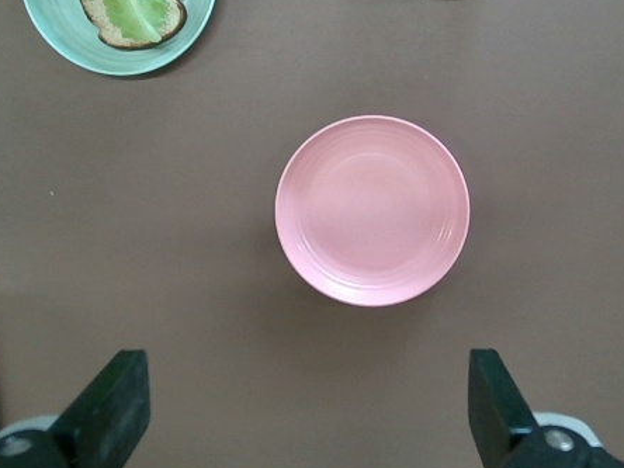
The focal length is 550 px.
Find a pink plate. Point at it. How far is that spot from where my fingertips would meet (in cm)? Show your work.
Where the fingertips would meet: at (310, 362), depth ≈ 16.4 cm
Pink plate: at (373, 191), depth ≈ 57.2 cm
Ahead = object depth - fingertip depth = 57.2 - 16.4 = 40.8 cm
Right of the fingertips ≈ 4.0 cm
Down from the fingertips ≈ -2.5 cm
Distance = √(ahead² + right² + down²) = √(40.8² + 4.0² + (-2.5)²) = 41.1 cm
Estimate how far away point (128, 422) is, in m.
0.137
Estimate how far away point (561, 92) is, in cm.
56.1
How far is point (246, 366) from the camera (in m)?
0.596
